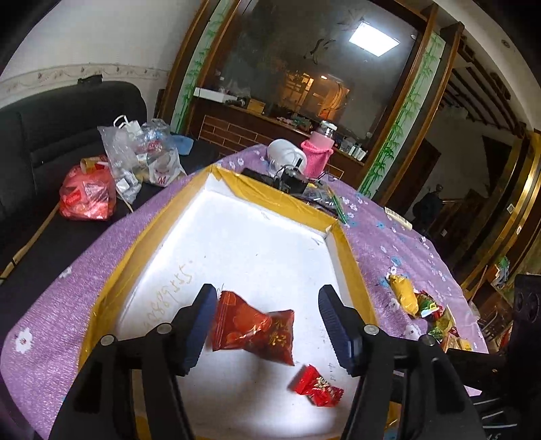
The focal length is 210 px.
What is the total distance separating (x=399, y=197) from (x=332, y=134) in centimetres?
471.3

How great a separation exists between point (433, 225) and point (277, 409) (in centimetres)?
382.0

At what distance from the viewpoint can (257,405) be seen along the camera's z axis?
0.373 feet

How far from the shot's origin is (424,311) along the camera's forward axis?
0.840 ft

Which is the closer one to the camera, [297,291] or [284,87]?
[297,291]

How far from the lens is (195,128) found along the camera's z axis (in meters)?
1.225

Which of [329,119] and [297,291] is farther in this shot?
[329,119]

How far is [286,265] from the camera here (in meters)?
0.257

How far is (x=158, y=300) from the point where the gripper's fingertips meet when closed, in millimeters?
94

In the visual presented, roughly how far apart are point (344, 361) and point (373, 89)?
5.196ft

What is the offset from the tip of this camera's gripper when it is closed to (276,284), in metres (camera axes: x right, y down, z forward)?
(0.011, 0.022, 0.094)

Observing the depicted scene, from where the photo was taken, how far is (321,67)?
1035mm

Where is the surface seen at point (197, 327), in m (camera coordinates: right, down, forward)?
(-0.031, 0.042, 0.083)

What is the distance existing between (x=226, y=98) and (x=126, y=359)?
1.366m

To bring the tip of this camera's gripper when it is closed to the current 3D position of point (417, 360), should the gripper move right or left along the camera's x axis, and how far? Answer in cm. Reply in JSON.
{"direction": "right", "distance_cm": 5.6}

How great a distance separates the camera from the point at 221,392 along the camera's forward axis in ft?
0.371

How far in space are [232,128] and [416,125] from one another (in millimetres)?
1297

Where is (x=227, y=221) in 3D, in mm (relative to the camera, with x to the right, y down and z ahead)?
(-54, -17, 277)

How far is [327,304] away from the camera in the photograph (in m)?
0.100

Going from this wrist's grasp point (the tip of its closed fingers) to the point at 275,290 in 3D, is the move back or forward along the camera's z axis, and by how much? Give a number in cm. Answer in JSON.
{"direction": "forward", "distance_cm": 8.7}

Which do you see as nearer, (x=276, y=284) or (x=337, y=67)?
(x=276, y=284)

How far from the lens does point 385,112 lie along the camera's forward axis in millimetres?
1062

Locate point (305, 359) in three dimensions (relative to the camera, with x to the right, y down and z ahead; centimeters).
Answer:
(3.5, 11.4, 16.2)

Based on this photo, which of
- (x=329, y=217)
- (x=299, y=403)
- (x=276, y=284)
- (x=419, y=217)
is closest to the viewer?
(x=299, y=403)

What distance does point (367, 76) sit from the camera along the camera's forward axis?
99.0 cm

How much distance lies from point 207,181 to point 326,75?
1339 millimetres

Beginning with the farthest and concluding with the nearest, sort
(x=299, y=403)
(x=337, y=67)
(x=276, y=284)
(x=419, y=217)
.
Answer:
(x=419, y=217) → (x=337, y=67) → (x=276, y=284) → (x=299, y=403)
